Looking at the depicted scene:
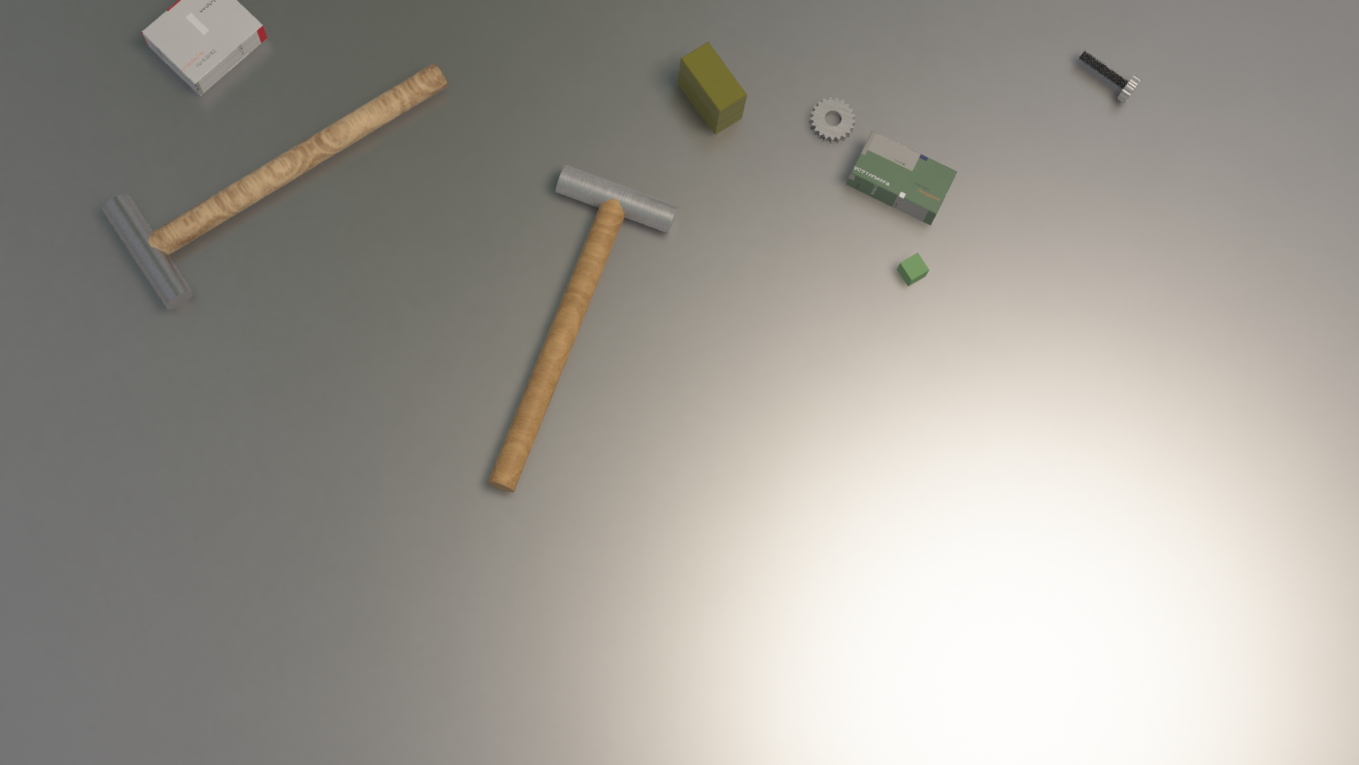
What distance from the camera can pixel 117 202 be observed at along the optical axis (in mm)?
1741

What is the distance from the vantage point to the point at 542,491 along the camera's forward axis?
172.1 cm

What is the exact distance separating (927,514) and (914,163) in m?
0.323

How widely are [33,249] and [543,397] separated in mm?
482

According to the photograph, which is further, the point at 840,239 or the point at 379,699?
the point at 840,239

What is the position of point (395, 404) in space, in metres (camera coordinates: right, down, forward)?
(-0.253, 0.019, 1.734)

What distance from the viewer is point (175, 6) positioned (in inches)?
70.45

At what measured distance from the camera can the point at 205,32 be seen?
178.4 centimetres

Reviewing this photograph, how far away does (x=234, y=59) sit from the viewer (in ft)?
5.896

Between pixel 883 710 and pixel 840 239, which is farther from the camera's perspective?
pixel 840 239

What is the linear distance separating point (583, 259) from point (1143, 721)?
25.20 inches

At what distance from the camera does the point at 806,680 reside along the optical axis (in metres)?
1.691

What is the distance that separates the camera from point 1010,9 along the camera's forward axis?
73.51 inches

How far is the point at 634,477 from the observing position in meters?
1.729

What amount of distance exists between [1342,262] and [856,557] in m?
0.544

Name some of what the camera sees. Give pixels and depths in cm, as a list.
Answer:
- hammer [255,186]: 175.4 cm

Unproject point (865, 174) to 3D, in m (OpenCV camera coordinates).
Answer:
(0.170, -0.191, 1.781)
